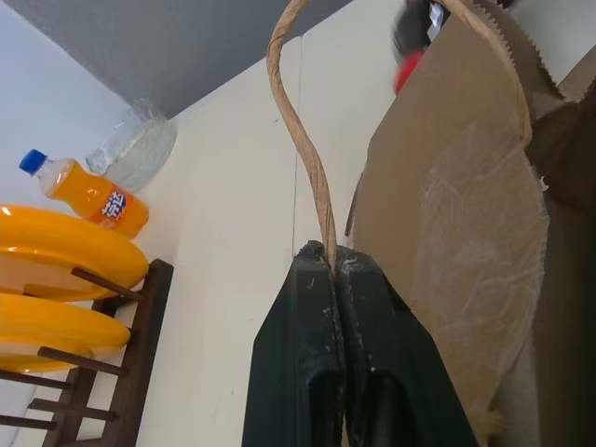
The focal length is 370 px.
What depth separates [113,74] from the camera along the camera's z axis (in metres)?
0.664

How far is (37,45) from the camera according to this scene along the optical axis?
23.56 inches

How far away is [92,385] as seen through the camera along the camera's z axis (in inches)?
15.37

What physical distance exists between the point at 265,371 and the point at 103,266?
33.2 cm

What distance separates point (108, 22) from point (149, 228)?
0.383 metres

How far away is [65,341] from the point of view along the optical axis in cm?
29.6

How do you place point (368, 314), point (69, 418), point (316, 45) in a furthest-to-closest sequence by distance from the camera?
point (316, 45) → point (69, 418) → point (368, 314)

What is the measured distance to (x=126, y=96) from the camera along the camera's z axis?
2.281ft

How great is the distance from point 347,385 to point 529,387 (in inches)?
5.35

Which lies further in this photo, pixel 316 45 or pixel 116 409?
pixel 316 45

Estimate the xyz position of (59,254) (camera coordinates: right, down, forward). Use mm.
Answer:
(-201, 24, 308)

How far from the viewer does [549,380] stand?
15.4cm

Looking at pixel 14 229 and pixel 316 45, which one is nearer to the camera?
pixel 14 229

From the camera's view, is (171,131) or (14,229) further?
(171,131)

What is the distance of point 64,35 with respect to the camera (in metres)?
0.612

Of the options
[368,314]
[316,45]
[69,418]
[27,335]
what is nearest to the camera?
[368,314]

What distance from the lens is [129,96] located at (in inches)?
27.41

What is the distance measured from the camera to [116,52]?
0.639m

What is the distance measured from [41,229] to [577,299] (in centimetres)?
35.0

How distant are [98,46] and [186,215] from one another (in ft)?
1.330

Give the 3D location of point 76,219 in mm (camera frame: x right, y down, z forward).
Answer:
(-182, -6, 301)

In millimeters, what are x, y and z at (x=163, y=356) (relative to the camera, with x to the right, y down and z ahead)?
(-127, 124, 349)

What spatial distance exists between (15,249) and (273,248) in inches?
8.18
